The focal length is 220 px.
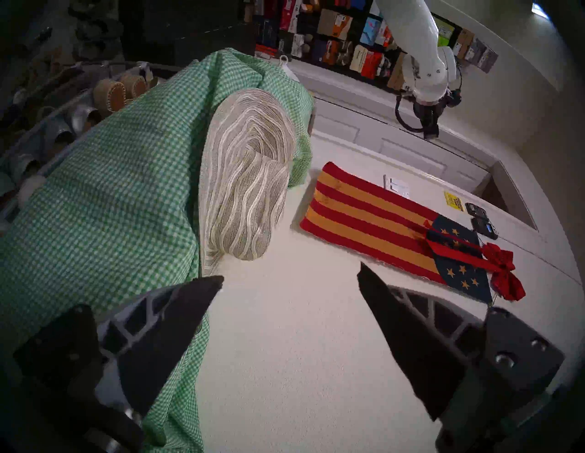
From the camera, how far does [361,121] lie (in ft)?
5.385

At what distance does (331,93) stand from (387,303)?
1843 mm

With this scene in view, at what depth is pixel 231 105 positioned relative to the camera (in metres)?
0.268

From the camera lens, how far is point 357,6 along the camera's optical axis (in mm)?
1358

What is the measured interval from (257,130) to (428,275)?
65.0cm

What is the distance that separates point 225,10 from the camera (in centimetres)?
122.7

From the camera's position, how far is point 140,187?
20.7 cm

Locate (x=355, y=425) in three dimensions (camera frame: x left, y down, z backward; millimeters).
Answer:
(-136, 420, -386)

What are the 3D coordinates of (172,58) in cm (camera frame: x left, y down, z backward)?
(52.2, -73.5, -86.9)

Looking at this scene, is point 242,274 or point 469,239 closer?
point 242,274

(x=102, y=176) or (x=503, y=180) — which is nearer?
(x=102, y=176)

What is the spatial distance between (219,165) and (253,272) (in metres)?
0.354

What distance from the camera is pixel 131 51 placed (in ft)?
2.849

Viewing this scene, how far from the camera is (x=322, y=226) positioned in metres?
0.685

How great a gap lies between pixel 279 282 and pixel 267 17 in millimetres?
2106

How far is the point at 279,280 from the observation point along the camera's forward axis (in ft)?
1.828

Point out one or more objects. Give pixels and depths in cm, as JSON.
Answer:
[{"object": "hat", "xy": [246, 177], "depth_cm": 34.4}]

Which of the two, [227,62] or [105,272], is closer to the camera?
[105,272]
